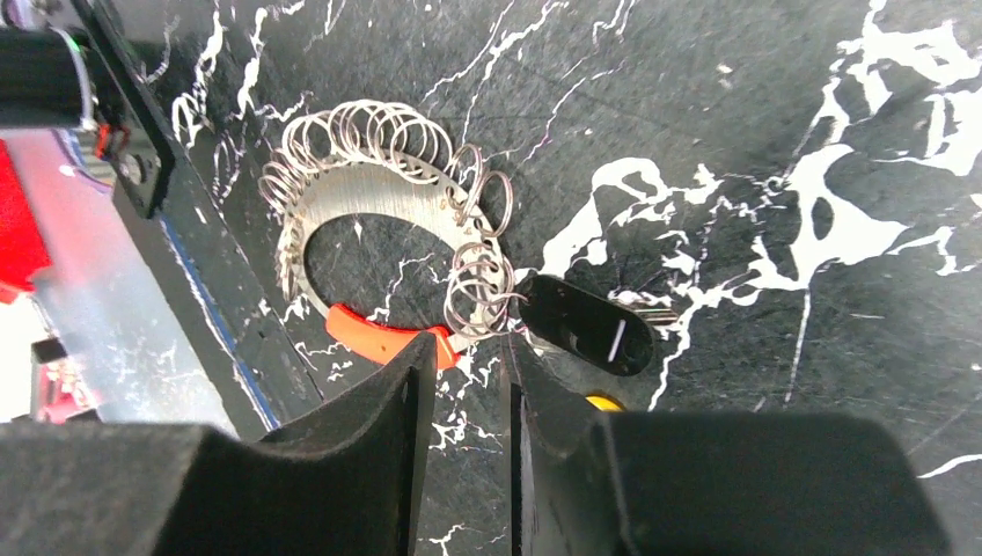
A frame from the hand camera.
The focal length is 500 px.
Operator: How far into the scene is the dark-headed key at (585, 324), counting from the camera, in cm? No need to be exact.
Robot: The camera is 16 centimetres from the dark-headed key at (585, 324).
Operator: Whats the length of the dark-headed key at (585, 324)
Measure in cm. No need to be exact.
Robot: About 5 centimetres, I think.
